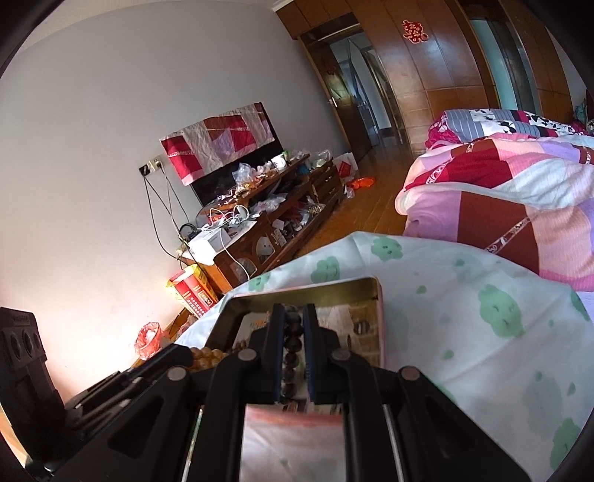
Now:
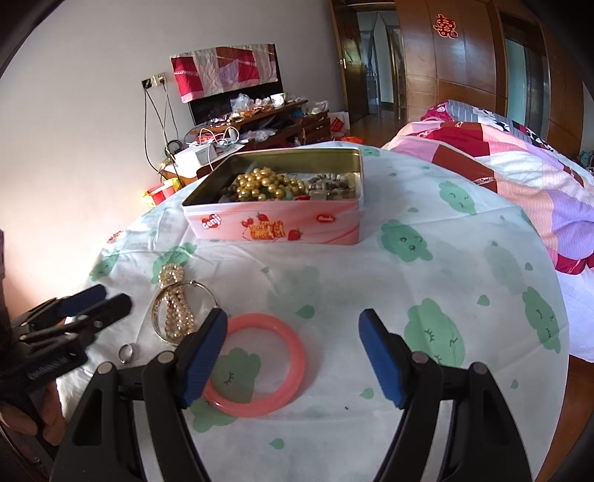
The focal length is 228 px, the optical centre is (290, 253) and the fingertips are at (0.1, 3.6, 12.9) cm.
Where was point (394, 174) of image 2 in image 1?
[422, 289]
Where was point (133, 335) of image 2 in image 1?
out of view
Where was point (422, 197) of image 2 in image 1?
[458, 325]
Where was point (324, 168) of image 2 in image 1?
[338, 297]
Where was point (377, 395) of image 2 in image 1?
out of view
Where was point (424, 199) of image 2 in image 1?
[462, 328]
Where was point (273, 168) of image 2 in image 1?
[279, 304]
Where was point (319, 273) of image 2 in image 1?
[337, 465]
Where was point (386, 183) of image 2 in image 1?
[414, 307]
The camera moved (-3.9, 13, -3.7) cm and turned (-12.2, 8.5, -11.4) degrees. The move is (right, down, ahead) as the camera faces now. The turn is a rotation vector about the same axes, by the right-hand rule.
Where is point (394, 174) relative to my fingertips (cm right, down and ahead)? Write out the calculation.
Same point in image 1: (422, 289)
Lens distortion: too large to triangulate
Depth by eye ~ 29.2 cm
Right of the camera ~ 15.1 cm
Down from the camera ~ -11.4 cm
From the fingertips = (right, down, depth) - fingertips = (15.1, -11.4, 29.2) - (0.1, 3.6, 12.9) = (15.0, -15.0, 16.3) cm
Would the fingertips close on that exact spot? no
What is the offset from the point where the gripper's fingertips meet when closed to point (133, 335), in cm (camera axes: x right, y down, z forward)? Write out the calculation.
Same point in image 1: out of view, so can't triangulate
Depth by eye ~ 16.6 cm
Right of the camera ~ -14.7 cm
Down from the camera ~ 7.7 cm
From the fingertips = (right, down, depth) - fingertips = (-14.7, 7.7, 16.6) - (0.1, 3.6, 12.9) = (-14.8, 4.1, 3.7) cm
Would the fingertips close on that exact spot? no
